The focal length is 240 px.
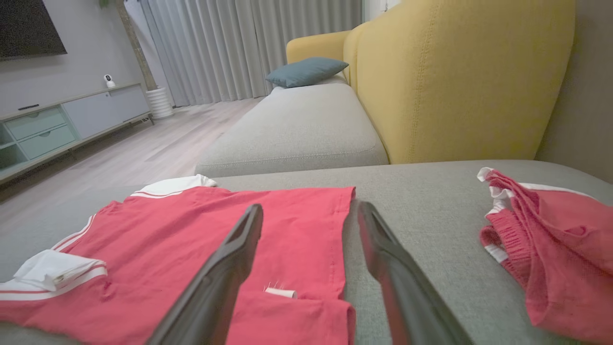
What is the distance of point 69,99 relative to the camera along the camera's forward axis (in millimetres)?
1893

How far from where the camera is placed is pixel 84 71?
2.349m

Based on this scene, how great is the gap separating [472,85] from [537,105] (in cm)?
14.8

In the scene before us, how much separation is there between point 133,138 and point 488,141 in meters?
2.966

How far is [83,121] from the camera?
6.633 ft

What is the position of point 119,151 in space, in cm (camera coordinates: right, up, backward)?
(-169.7, 36.3, -209.4)

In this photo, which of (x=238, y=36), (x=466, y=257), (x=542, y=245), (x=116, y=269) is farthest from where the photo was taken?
(x=238, y=36)

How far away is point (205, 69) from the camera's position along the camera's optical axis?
352.7 centimetres

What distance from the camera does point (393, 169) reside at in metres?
0.419

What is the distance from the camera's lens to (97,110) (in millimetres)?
2159

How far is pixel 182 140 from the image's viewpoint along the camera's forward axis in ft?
6.991

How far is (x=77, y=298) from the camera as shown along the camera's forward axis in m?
0.236

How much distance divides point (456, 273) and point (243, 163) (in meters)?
0.552

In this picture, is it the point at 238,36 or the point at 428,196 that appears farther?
the point at 238,36

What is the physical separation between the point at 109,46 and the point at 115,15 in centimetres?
44.6

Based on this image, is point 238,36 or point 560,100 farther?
point 238,36

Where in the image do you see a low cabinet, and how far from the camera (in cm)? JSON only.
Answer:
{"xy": [48, 130], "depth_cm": 174.7}

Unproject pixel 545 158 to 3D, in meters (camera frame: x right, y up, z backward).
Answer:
(0.531, 0.074, -0.504)
